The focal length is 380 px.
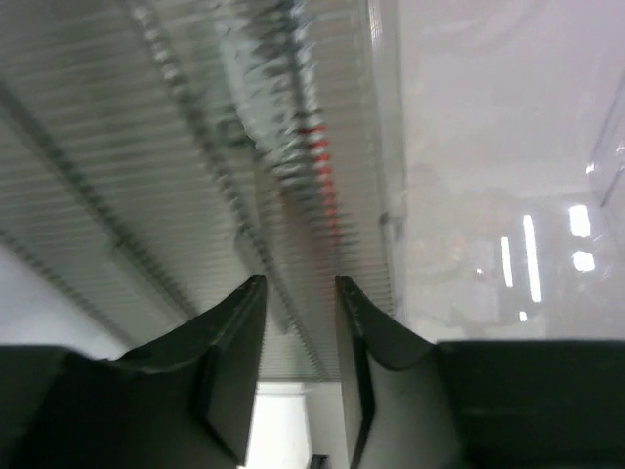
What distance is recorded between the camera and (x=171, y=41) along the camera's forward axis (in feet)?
0.313

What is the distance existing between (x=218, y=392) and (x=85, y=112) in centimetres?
8.8

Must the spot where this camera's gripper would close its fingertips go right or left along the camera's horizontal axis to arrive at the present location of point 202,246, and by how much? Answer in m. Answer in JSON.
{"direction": "left", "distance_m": 0.038}

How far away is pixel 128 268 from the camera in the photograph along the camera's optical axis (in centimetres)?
15.9

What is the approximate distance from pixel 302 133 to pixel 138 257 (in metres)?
0.088

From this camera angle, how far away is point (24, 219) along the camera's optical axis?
14.0 centimetres

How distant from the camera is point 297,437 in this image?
535mm

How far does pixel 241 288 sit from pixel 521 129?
1.061 ft

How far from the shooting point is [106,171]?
123 mm

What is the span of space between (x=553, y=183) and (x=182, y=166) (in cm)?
36.3

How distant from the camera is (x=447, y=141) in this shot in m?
0.364

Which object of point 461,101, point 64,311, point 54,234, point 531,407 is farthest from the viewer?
point 461,101

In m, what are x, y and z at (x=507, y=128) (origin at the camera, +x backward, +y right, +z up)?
(-0.345, 0.175, 0.101)

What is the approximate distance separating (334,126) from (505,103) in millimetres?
288

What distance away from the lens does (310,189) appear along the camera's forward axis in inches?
4.96

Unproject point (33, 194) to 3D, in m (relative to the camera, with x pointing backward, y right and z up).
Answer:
(-0.132, -0.098, 0.016)

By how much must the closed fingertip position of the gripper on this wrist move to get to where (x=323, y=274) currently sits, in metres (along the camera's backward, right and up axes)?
(-0.007, 0.009, 0.002)

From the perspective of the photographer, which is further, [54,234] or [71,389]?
[54,234]

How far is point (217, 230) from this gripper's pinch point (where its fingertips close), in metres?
0.037

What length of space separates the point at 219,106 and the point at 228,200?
3.4 centimetres

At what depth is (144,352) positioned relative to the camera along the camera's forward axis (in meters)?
0.074

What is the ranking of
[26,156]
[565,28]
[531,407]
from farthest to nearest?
[565,28] > [26,156] > [531,407]

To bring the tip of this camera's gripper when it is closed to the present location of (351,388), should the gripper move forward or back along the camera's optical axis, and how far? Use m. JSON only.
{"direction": "back", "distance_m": 0.054}

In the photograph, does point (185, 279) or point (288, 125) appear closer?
point (288, 125)

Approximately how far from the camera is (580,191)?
0.358 metres

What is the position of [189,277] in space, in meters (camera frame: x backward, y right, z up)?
(-0.161, -0.053, -0.016)

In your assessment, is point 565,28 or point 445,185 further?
point 445,185
